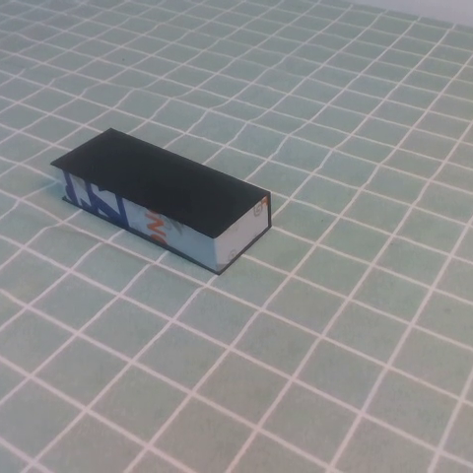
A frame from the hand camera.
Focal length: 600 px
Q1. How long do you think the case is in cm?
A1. Roughly 18.1 centimetres

